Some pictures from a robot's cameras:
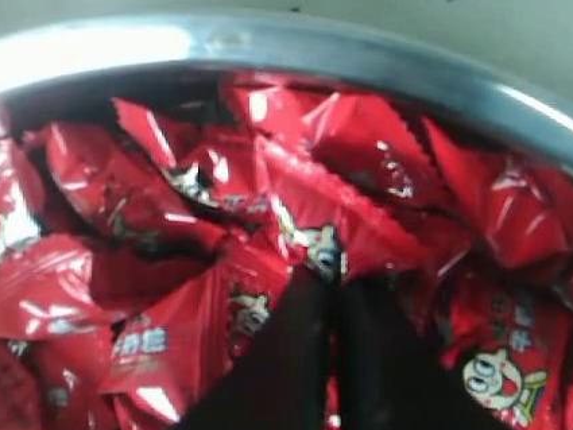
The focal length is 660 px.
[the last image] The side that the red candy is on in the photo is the left.
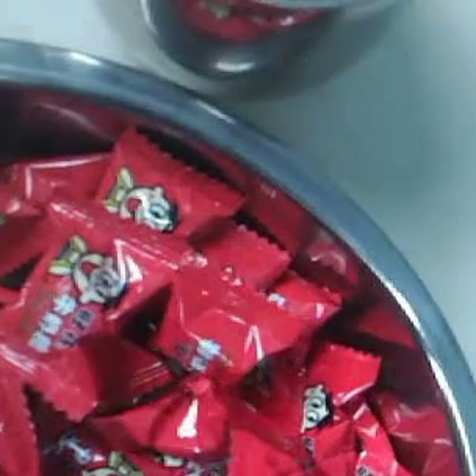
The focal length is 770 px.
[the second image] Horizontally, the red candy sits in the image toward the left.
